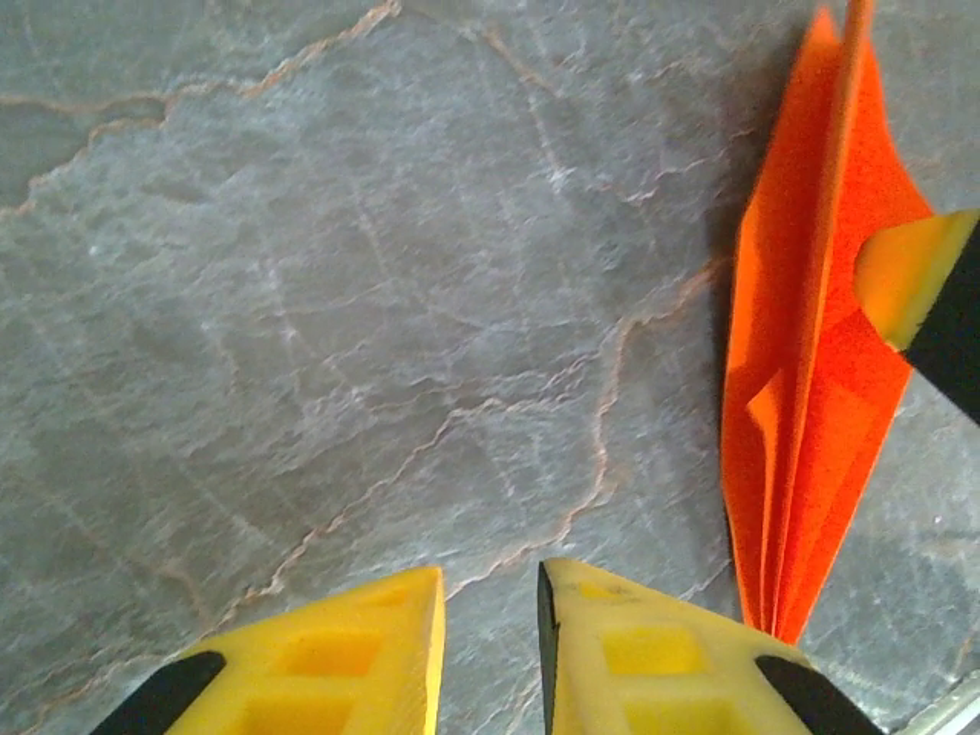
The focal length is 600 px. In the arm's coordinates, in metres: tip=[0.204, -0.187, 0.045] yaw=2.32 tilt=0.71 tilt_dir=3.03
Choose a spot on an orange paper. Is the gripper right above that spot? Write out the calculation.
Orange paper: at (815, 383)
Where the gripper would land: (394, 536)
Gap right in the picture ≈ 0.134 m
Gap up in the picture ≈ 0.028 m
Picture right, in the arm's axes = (cos(yaw), sin(yaw)) = (cos(2.32), sin(2.32)) = (-0.681, 0.732)
Picture up, in the arm's axes = (-sin(yaw), cos(yaw)) = (-0.732, -0.681)
Move = gap right · picture right + gap up · picture up = 0.134 · (-0.681, 0.732) + 0.028 · (-0.732, -0.681) = (-0.112, 0.079) m
New position = tip + move = (0.204, -0.187) + (-0.112, 0.079) = (0.092, -0.108) m
Length of the move = √((-0.112)² + 0.079²) = 0.137 m
Lined up (within 0.02 m)? 0.137 ≥ 0.02, so no
